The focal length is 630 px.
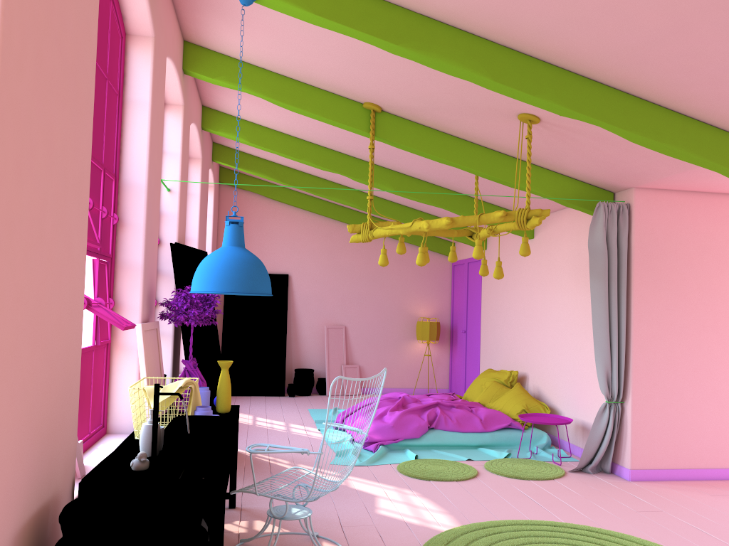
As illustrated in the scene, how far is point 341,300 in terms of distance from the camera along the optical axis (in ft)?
39.1

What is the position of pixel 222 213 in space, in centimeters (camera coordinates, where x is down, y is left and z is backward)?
(-123, 261, -1160)

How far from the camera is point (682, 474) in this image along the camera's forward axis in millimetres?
6321

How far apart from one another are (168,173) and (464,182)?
363 cm

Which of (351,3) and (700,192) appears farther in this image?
(700,192)

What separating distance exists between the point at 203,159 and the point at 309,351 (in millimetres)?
4561

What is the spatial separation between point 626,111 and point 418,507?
347cm

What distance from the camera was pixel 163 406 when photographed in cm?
376

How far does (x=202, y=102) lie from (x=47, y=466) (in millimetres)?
6173

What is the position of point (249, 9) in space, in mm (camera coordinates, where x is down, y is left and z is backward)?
(-2139, 907, -4981)

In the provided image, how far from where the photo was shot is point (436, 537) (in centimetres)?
442

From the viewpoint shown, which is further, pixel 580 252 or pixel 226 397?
pixel 580 252

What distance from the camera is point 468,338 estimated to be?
1126 cm

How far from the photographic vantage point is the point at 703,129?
182 inches

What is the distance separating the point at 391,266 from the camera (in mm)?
12089

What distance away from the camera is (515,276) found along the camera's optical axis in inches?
363

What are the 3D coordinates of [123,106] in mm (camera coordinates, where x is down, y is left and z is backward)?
(-1231, 1702, -4460)

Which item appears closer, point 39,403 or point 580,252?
point 39,403

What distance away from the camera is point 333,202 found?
11789 millimetres

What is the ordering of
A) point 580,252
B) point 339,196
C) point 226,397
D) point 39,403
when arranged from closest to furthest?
1. point 39,403
2. point 226,397
3. point 580,252
4. point 339,196

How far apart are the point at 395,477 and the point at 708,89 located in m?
4.21

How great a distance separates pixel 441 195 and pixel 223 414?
4.76 meters

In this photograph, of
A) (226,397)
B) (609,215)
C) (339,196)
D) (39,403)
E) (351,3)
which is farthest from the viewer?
(339,196)
